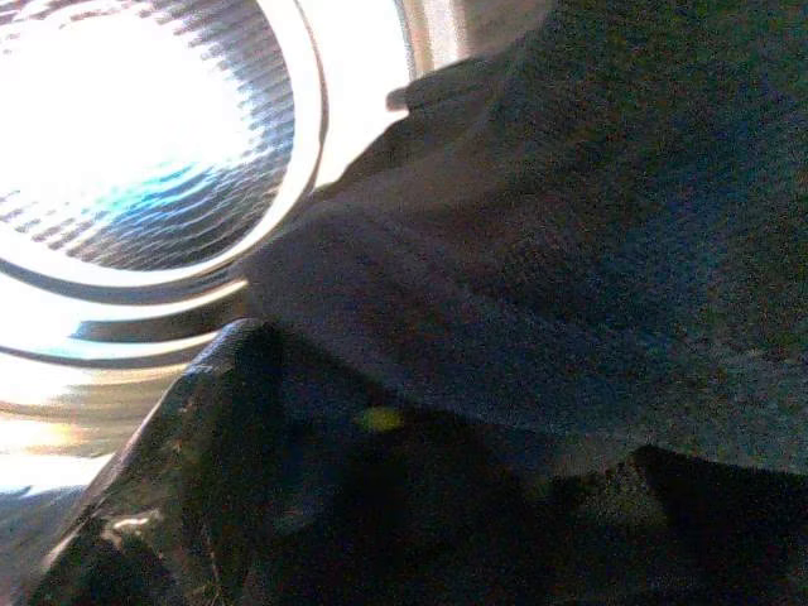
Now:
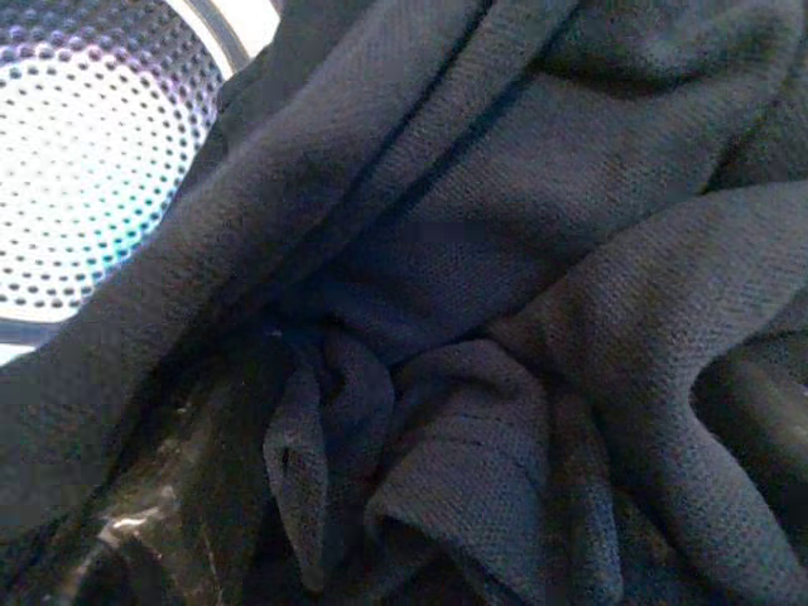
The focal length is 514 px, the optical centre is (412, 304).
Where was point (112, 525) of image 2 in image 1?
on the gripper
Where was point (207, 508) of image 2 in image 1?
on the gripper
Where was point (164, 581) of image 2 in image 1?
on the gripper
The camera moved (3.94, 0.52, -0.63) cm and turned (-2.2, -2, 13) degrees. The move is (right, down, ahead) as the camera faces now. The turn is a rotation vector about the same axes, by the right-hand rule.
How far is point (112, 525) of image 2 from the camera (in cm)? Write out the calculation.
Same point in image 1: it moves with the camera, so can't triangulate
Depth by eye ≈ 5.2 cm
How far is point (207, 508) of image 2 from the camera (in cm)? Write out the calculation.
Same point in image 1: it moves with the camera, so can't triangulate
Depth by eye ≈ 6.0 cm
